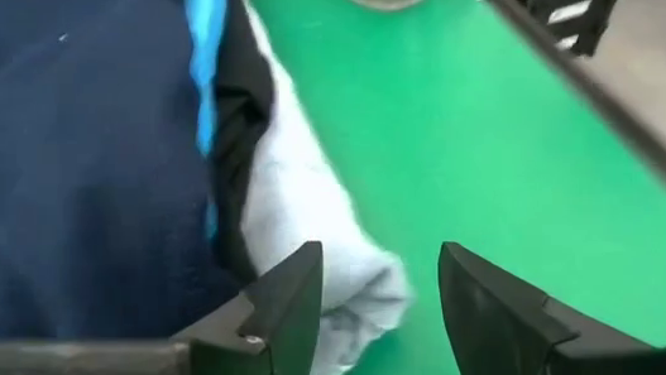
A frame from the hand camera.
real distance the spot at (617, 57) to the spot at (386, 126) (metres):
1.617
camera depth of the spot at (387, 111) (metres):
0.252
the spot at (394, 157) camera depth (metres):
0.230
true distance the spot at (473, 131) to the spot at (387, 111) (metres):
0.053
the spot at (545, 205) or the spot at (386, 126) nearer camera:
spot at (545, 205)
